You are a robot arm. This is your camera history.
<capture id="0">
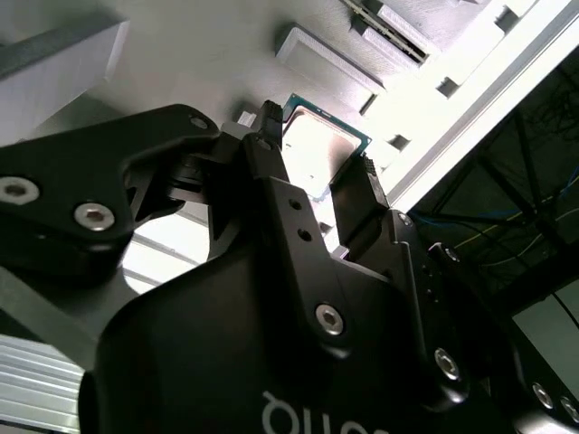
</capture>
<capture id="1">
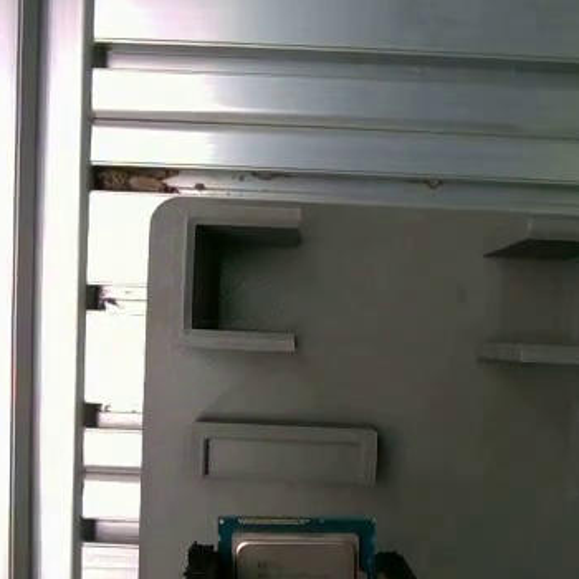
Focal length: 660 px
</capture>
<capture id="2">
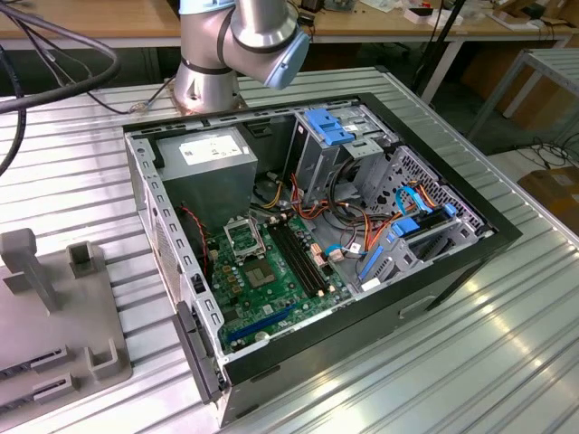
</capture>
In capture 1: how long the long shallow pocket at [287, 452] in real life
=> 5.7 cm.
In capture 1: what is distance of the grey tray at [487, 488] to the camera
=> 21.6 cm.
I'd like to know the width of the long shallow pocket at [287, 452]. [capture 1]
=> 1.8 cm.
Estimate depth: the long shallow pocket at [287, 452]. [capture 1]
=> 20.7 cm.
